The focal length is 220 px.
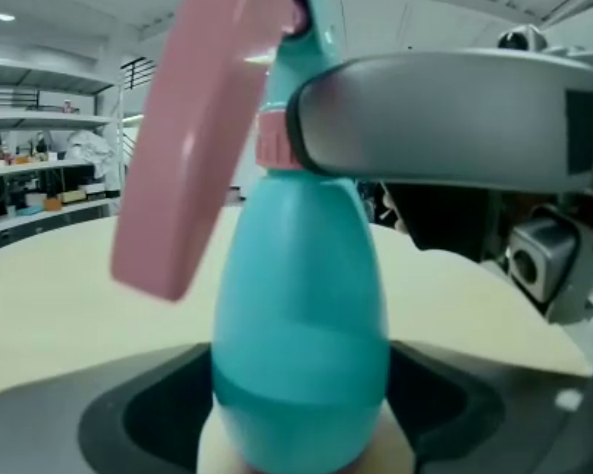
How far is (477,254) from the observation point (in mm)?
118

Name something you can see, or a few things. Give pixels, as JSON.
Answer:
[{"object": "pink collar", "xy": [272, 137]}, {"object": "pink trigger", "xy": [194, 110]}]

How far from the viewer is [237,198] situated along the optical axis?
5.639 metres

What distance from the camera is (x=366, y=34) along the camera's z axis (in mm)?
2316

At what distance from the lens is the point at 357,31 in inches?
89.74

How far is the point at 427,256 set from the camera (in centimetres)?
38.7
